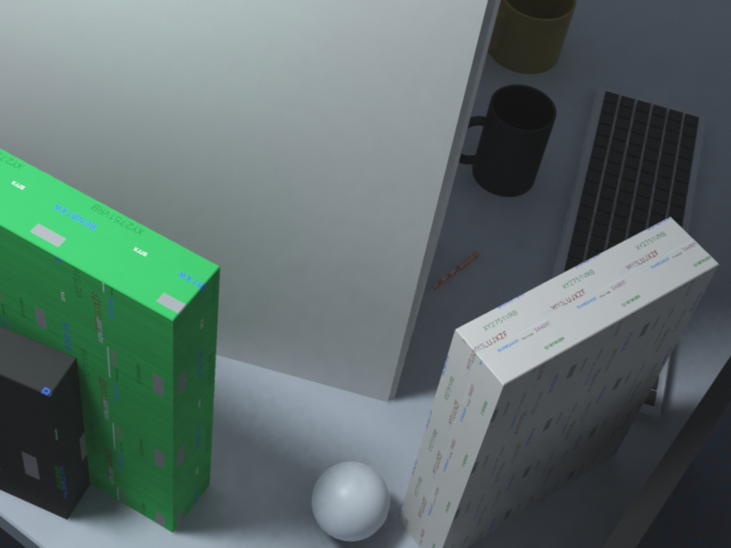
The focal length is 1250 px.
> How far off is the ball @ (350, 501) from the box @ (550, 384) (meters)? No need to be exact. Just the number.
0.22
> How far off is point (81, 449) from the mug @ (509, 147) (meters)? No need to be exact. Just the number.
0.54
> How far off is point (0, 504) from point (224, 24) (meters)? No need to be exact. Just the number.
0.47
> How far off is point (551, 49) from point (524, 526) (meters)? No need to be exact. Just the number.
0.60
